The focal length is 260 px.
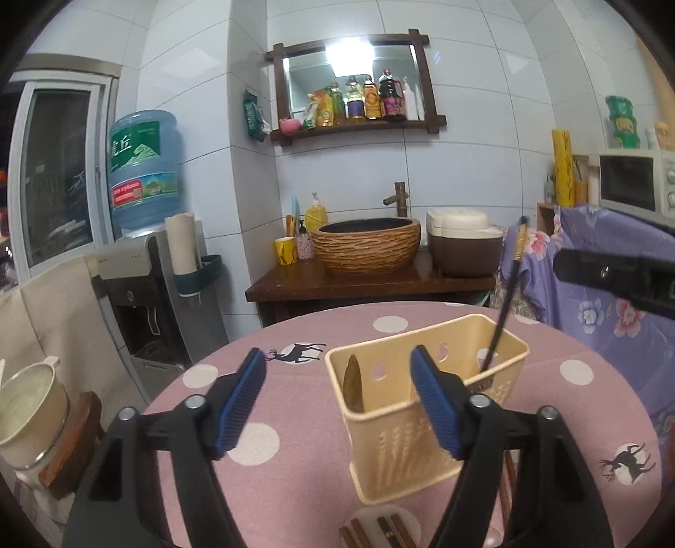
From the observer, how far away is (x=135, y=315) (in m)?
0.68

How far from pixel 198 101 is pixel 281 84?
46.1cm

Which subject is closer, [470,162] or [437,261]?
[437,261]

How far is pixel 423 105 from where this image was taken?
2.942 ft

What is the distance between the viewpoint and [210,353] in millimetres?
841

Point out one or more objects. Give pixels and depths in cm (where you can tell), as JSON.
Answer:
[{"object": "pot", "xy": [30, 405]}, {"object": "spoon", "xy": [353, 390], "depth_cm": 18.5}, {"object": "cream plastic utensil basket", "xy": [426, 439], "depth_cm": 14.8}, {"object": "gold band", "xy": [519, 242]}]

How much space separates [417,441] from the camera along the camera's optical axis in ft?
0.48

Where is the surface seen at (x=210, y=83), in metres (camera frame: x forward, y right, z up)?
(0.629, -0.454, 0.708)

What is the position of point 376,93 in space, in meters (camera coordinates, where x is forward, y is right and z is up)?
(0.863, 0.158, 0.790)

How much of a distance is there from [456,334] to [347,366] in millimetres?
102

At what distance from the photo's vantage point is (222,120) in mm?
682

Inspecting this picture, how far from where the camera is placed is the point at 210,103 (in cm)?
65.8

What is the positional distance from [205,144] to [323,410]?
877 millimetres

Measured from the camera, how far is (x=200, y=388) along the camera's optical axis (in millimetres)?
364

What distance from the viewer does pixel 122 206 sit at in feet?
1.85

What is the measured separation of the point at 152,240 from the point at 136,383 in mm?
622

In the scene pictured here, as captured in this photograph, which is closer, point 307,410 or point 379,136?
point 307,410

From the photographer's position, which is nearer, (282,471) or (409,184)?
(282,471)
